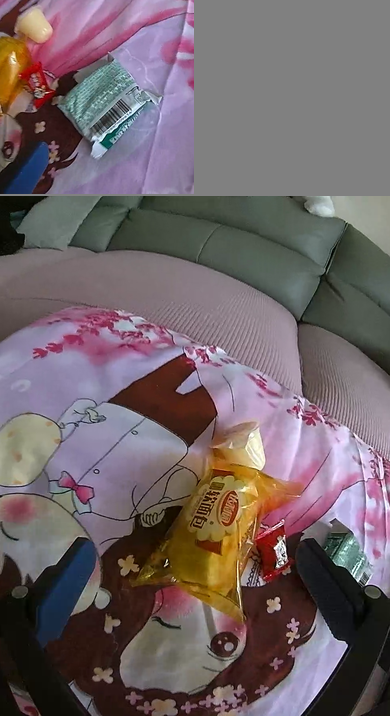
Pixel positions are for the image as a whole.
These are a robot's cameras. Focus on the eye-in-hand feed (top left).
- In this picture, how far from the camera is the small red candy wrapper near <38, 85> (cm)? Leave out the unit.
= 18.5
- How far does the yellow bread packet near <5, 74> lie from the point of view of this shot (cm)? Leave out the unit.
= 18.8
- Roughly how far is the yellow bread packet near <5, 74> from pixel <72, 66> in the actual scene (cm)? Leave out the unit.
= 7.5
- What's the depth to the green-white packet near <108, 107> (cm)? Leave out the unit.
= 14.6
